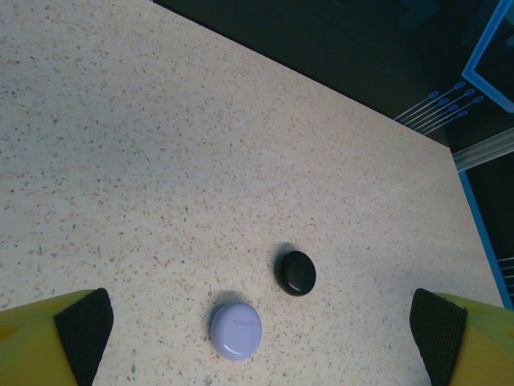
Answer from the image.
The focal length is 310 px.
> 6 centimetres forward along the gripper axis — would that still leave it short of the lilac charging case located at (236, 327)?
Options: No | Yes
Yes
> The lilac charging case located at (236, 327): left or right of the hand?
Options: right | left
left
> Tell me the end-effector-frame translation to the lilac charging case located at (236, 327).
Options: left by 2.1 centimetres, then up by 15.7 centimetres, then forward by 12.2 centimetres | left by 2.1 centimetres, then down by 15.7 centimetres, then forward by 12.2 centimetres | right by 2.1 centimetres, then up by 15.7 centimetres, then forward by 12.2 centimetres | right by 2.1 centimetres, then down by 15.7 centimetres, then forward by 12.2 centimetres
left by 2.1 centimetres, then down by 15.7 centimetres, then forward by 12.2 centimetres
